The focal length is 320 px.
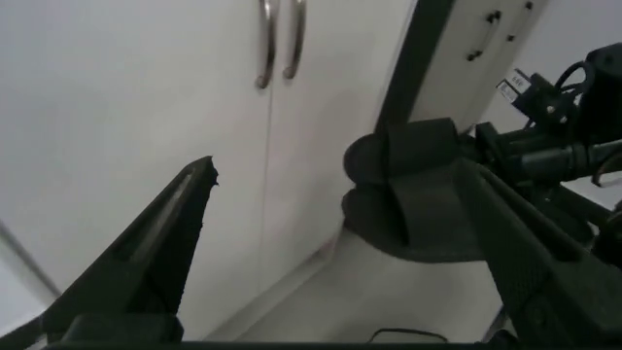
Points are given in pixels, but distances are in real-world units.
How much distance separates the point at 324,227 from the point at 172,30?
1.323ft

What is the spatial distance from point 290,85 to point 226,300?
0.278 meters

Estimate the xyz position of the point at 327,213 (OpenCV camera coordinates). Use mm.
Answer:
(29, 56, 511)

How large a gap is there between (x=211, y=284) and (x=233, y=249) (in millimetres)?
46

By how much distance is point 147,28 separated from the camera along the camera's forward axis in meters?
0.170

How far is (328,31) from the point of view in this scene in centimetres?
29.6

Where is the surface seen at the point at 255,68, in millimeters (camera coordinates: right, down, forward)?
(-42, -85, 244)

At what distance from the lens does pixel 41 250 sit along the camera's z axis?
17.9 cm

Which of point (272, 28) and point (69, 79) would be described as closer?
point (69, 79)

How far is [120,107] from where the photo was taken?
0.177 m

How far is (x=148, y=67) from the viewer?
17.9 centimetres

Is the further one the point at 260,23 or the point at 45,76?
the point at 260,23

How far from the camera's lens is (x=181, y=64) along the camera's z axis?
0.195 meters

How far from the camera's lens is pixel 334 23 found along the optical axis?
29.9 cm

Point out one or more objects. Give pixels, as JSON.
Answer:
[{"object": "black slippers", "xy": [408, 194]}]

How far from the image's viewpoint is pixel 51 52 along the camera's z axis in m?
0.142

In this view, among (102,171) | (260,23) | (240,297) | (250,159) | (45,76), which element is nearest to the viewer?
(45,76)

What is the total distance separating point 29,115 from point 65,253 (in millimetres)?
89
